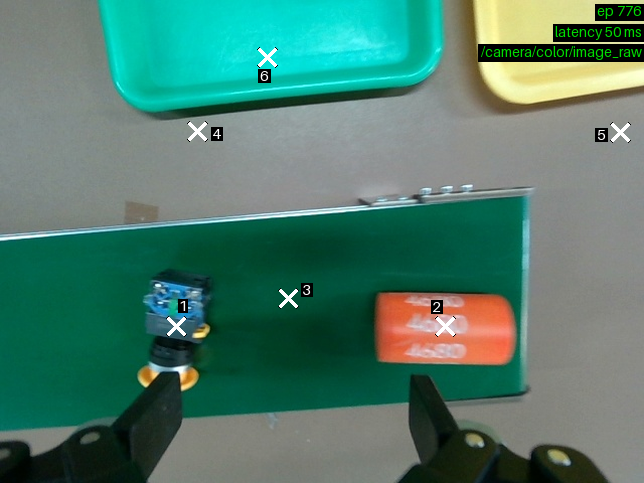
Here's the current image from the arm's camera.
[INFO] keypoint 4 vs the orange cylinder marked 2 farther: keypoint 4
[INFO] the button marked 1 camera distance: 0.269 m
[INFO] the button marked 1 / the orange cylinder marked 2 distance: 0.184 m
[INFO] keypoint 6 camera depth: 0.313 m
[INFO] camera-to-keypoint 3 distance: 0.281 m
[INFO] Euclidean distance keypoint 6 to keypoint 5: 0.299 m
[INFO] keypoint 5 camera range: 0.320 m
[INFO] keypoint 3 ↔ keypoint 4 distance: 0.162 m
